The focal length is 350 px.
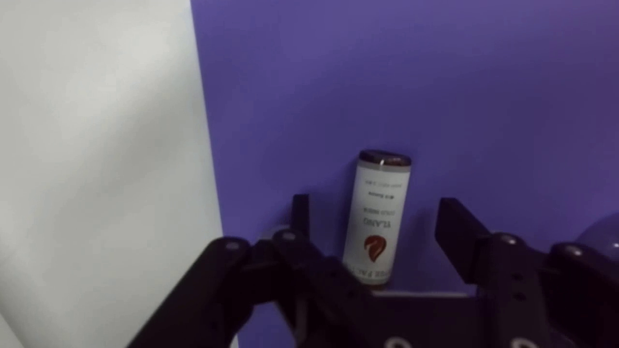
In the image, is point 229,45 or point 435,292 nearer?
point 229,45

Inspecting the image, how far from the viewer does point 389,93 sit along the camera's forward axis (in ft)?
0.552

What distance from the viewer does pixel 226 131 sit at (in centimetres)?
16.5

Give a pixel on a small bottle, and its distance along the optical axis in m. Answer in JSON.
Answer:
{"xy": [376, 223], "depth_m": 0.157}

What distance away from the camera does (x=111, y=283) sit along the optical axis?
0.577 feet

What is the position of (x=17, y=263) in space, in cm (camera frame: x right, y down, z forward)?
(-14.1, 4.2, 16.9)

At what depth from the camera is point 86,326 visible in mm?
179

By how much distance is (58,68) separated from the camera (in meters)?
0.154

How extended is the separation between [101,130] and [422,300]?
15.1 cm

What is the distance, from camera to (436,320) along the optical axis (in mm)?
88

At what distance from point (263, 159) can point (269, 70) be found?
1.62 inches

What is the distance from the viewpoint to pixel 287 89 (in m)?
0.163

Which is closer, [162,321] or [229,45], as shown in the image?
[162,321]

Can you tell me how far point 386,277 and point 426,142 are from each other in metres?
0.068

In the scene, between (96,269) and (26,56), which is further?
(96,269)

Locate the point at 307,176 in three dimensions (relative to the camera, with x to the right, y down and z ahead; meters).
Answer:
(-0.002, 0.000, 0.173)

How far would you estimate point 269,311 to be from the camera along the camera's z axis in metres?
0.186

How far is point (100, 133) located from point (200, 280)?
0.336ft
